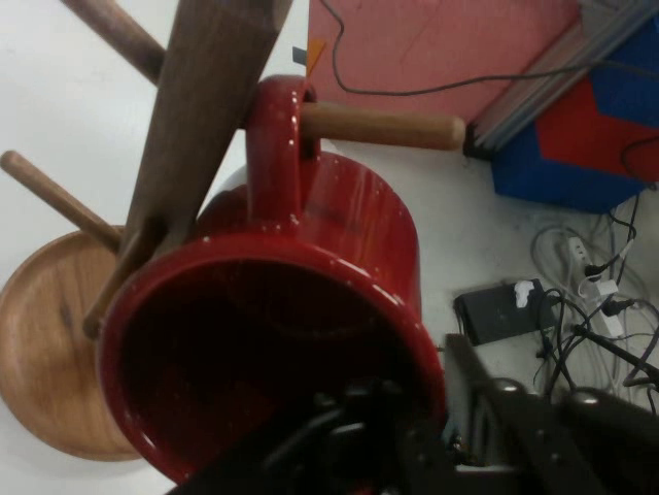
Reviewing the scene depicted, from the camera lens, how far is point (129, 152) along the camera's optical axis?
47.6 centimetres

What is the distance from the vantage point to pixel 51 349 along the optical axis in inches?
15.10

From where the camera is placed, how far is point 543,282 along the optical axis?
133.1 cm

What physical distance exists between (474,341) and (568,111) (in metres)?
0.479

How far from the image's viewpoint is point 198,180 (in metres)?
0.196

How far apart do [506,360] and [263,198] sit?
1.156m

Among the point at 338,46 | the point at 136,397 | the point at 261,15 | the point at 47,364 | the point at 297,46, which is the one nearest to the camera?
the point at 261,15

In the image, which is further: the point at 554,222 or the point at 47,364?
the point at 554,222

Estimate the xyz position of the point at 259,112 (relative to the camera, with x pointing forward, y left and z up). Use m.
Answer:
(0.161, 0.018, 0.035)

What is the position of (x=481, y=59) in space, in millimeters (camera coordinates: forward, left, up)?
(1193, -288, 357)

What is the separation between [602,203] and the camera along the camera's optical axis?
1445 millimetres

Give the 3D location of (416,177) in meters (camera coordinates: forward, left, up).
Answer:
(1.320, -0.183, 0.146)

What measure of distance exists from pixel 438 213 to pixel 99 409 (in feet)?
3.296

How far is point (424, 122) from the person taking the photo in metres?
0.158

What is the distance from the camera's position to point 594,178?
4.406ft

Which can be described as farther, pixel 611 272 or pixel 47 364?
pixel 611 272

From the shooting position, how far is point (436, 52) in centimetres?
116.9

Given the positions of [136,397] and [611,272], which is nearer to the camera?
[136,397]

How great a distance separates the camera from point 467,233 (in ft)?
4.301

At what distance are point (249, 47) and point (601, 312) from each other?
53.13 inches

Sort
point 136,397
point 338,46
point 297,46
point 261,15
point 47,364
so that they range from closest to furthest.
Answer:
point 261,15 < point 136,397 < point 47,364 < point 297,46 < point 338,46

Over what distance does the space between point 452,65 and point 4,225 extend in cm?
96.9

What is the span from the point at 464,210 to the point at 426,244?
0.459 feet
